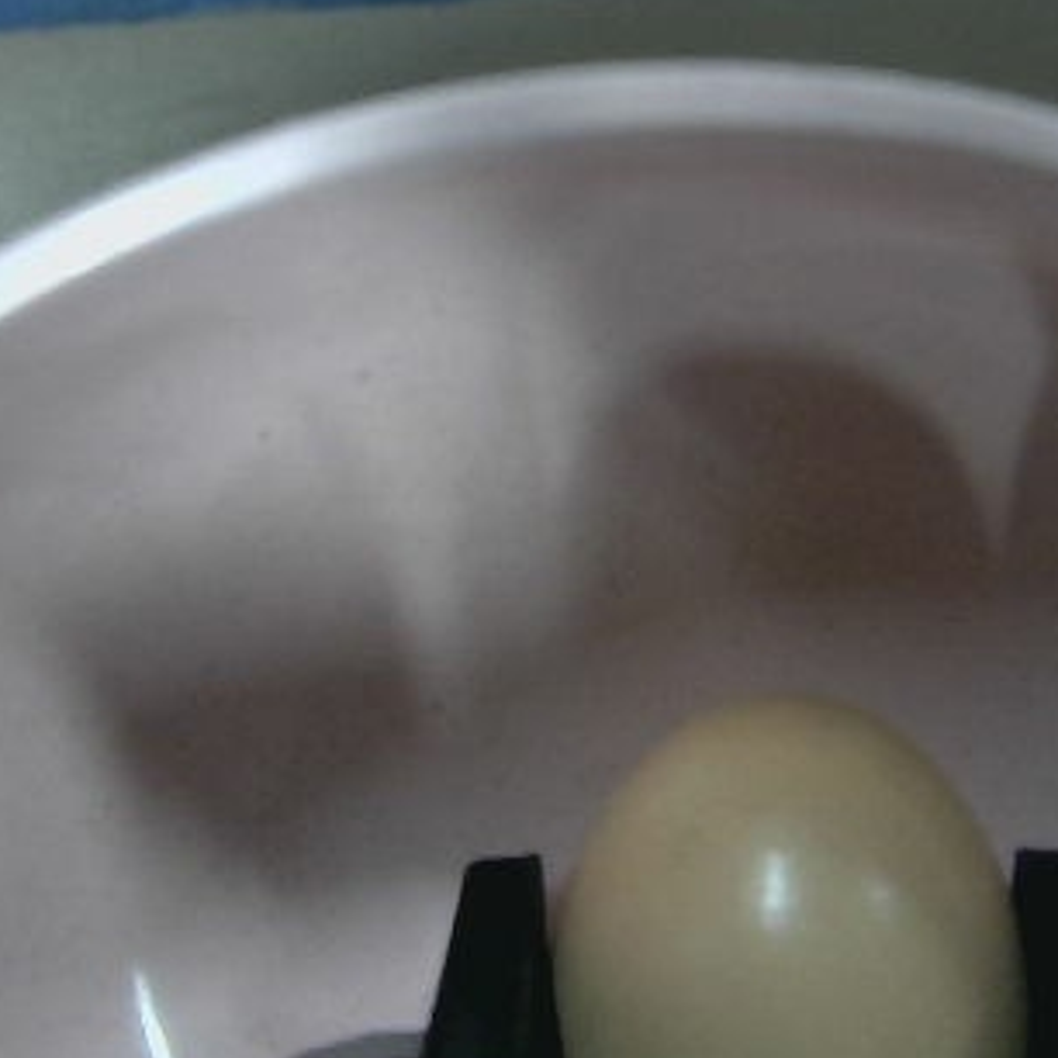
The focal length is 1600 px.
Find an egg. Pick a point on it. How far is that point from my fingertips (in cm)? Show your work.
Where the fingertips would meet: at (772, 956), depth ≈ 16.0 cm
Egg: at (790, 973), depth ≈ 13.6 cm
Ahead = object depth - fingertip depth = 13.6 - 16.0 = -2.4 cm
Right of the fingertips ≈ 0.0 cm
Down from the fingertips ≈ -0.7 cm
Straight-line distance = sqrt(ahead^2 + right^2 + down^2) = sqrt((-2.4)^2 + 0.0^2 + (-0.7)^2) = 2.5 cm
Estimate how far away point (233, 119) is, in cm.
14.9
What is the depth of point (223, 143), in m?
0.15
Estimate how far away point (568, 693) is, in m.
0.16
